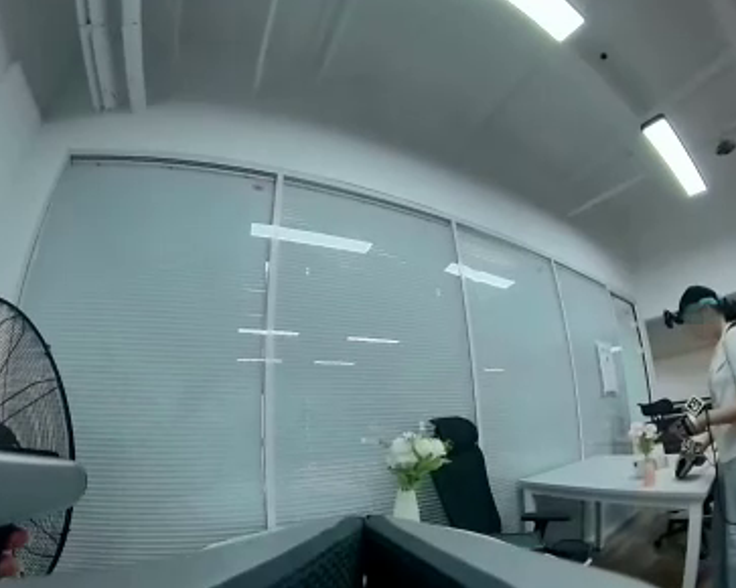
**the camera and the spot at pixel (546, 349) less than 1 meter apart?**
No

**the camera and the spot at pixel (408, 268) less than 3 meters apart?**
Yes

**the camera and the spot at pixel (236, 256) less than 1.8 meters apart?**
Yes

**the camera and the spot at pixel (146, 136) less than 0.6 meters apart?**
No

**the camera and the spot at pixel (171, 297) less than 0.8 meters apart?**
No

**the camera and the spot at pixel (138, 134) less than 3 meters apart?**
Yes

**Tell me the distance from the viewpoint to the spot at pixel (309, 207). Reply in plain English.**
From the lens, the spot at pixel (309, 207) is about 1.58 meters away.

